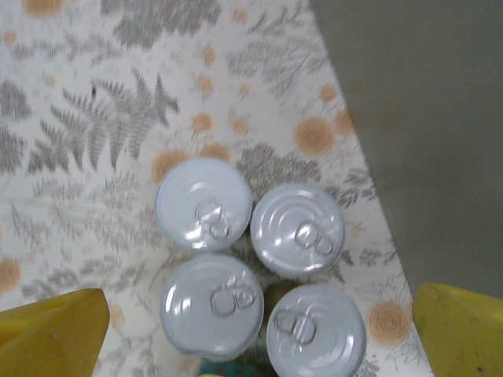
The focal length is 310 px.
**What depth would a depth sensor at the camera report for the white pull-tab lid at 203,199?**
approximately 24 centimetres

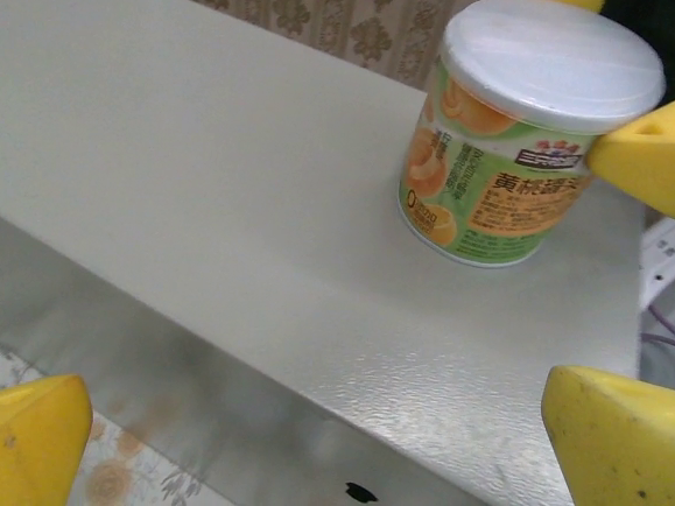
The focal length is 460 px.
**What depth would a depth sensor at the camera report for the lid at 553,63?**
approximately 15 centimetres

